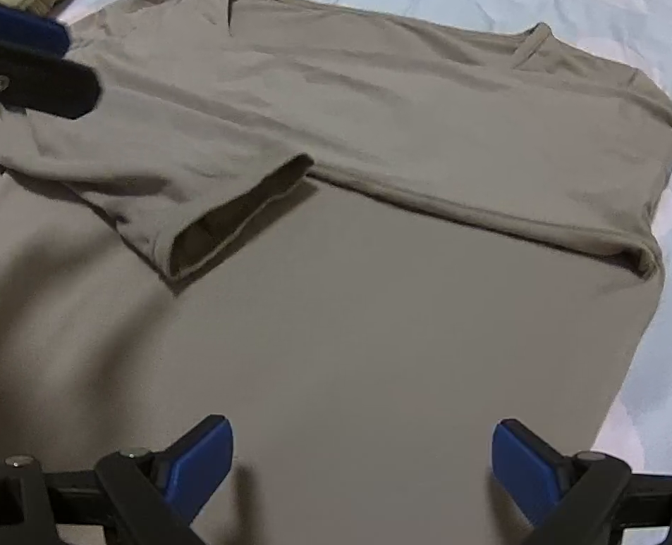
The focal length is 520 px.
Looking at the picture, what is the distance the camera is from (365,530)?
0.535 feet

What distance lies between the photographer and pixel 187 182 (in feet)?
0.842

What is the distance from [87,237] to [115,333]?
6.3 cm

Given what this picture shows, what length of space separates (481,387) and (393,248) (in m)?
0.073

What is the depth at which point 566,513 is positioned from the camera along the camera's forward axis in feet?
0.228

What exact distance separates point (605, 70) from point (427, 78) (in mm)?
120

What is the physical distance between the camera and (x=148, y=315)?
0.219 m

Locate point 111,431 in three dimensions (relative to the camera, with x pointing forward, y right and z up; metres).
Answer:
(0.189, -0.089, -0.061)

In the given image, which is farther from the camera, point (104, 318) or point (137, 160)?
point (137, 160)

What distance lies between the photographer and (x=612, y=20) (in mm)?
373

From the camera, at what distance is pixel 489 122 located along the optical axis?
0.269 metres

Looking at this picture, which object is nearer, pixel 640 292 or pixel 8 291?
pixel 640 292

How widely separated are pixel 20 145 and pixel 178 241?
0.161 metres

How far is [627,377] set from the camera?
0.191 meters

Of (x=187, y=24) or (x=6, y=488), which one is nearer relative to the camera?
(x=6, y=488)

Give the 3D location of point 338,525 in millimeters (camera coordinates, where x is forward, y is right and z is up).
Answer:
(165, 0, -85)

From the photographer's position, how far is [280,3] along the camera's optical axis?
1.239ft

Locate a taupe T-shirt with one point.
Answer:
[388,278]
